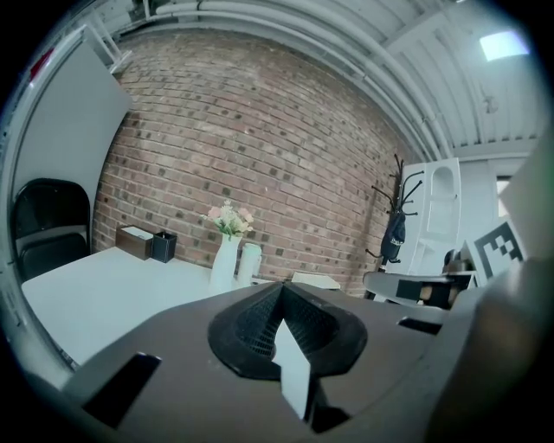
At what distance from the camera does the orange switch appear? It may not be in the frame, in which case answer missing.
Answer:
missing
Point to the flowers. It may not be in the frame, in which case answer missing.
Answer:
(228, 218)
